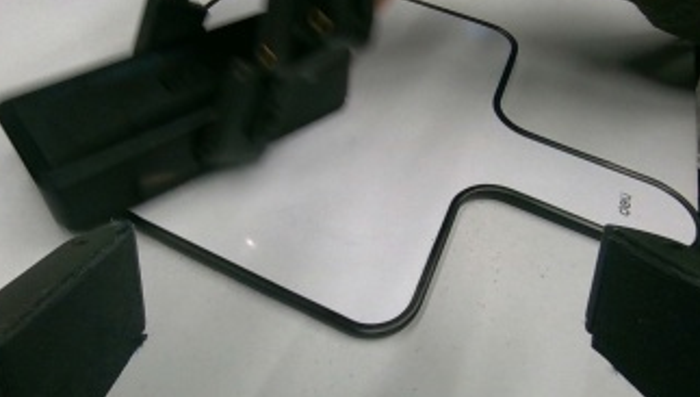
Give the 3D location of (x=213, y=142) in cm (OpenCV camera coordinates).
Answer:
(-4.8, -1.9, 16.1)

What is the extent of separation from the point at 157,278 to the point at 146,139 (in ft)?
0.154

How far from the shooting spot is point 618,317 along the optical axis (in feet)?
0.272

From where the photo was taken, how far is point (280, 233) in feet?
0.550

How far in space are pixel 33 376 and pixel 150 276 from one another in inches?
3.86

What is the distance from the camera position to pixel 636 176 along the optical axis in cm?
20.7

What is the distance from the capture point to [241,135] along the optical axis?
162mm

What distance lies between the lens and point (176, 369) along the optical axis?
0.136m

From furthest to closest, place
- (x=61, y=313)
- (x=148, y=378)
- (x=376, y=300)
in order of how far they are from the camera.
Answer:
(x=376, y=300), (x=148, y=378), (x=61, y=313)

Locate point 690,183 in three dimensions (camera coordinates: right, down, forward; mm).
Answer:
(150, -7, 216)

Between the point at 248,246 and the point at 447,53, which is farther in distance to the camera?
the point at 447,53

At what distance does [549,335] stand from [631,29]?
0.227 metres

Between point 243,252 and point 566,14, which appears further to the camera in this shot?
point 566,14

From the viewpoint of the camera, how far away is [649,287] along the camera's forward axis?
0.253 feet

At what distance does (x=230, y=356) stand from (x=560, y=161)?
15.8cm

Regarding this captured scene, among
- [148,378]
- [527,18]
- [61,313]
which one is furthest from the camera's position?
[527,18]

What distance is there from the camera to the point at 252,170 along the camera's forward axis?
0.604ft

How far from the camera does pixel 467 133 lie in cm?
21.3

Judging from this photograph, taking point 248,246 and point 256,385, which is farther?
point 248,246

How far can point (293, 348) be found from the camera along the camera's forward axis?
14.5 centimetres

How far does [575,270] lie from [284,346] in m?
0.110

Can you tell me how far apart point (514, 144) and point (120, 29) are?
0.666 ft

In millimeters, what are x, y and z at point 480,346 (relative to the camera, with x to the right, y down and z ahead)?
(42, 48, 154)
